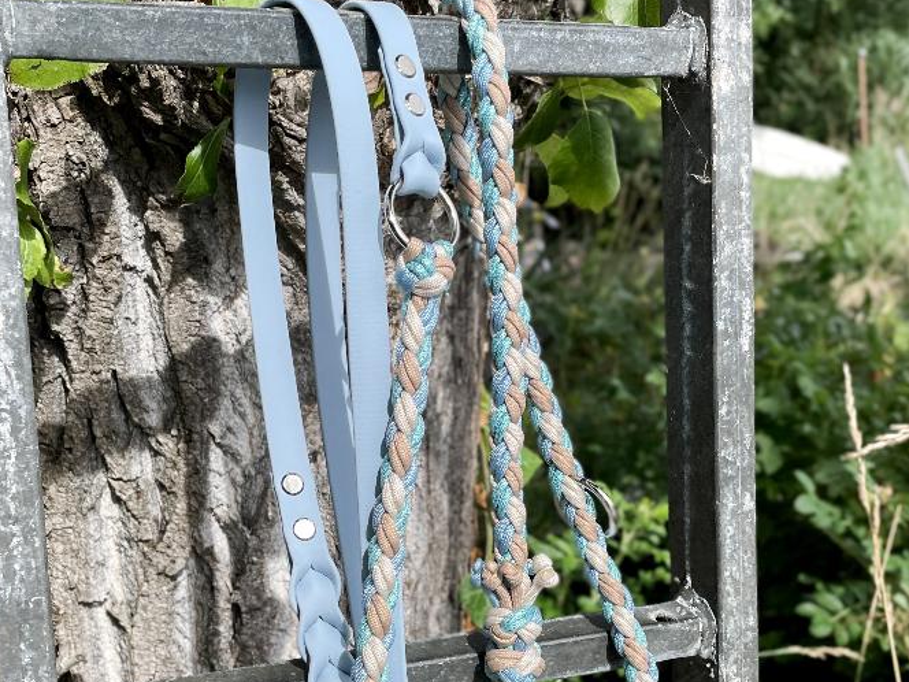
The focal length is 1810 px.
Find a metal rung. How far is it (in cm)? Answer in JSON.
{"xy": [295, 44], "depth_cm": 79.1}
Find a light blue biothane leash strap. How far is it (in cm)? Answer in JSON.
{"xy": [330, 352], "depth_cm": 85.2}
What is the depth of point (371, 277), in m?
0.79
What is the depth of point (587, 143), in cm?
106.4
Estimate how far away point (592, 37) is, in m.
0.84
